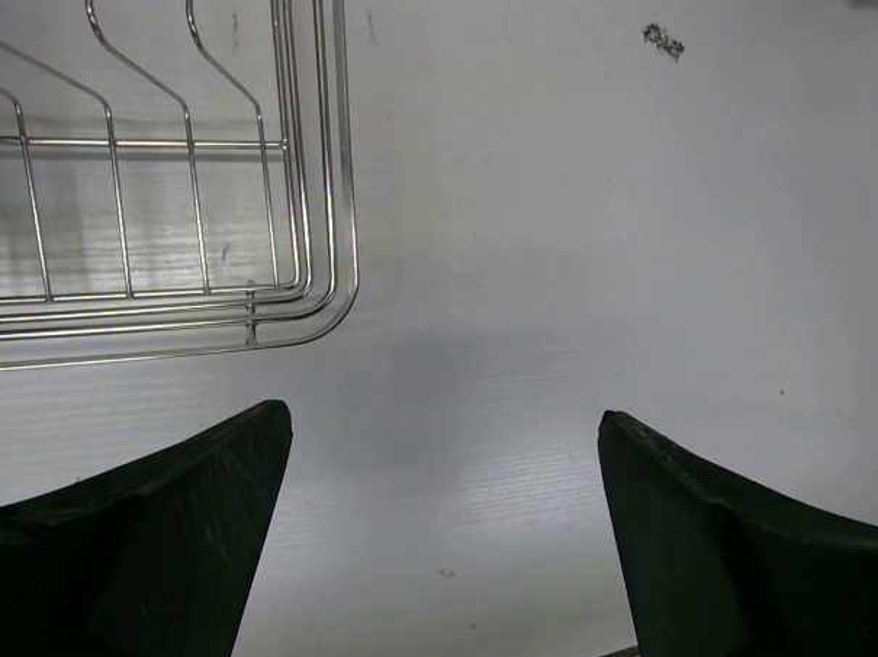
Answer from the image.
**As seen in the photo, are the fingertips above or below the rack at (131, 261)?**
The fingertips appear below the rack at (131, 261) in the photo.

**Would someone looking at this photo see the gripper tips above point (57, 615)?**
Yes.

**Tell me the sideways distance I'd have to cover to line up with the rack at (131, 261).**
I'd say 14.8 cm to the left.

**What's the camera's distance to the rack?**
Roughly 25.9 cm.

